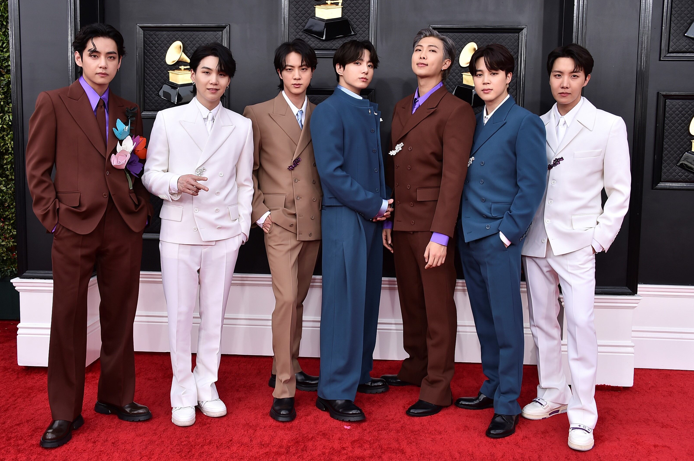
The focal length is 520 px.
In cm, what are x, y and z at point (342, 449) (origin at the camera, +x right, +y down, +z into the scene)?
(-2, 95, 227)

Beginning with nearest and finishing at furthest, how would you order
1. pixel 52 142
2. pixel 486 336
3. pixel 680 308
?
pixel 52 142, pixel 486 336, pixel 680 308

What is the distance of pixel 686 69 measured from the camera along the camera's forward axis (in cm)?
316

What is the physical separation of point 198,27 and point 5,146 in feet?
5.62

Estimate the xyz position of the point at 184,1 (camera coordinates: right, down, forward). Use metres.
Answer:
(-1.03, -1.45, 3.25)

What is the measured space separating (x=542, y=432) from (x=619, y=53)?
7.03ft

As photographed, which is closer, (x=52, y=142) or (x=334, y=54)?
(x=52, y=142)

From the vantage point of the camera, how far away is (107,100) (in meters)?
2.37

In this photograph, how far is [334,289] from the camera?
2.58 metres

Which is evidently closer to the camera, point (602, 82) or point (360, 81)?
point (360, 81)

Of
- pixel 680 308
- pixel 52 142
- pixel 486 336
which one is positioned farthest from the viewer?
pixel 680 308

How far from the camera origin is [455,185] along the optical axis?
8.06ft

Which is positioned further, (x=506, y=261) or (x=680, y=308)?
(x=680, y=308)

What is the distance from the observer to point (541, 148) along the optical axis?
239cm

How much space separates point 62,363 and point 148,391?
60cm

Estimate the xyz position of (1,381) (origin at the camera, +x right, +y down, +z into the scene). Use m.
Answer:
(-1.94, 0.85, 2.88)

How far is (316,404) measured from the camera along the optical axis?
268 centimetres

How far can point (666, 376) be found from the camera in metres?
3.18

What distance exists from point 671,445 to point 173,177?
2540 mm

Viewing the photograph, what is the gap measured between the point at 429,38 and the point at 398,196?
0.78 meters

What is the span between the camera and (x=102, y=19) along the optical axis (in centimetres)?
326

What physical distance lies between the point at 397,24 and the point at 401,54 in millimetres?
188

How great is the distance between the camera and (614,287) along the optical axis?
10.3ft
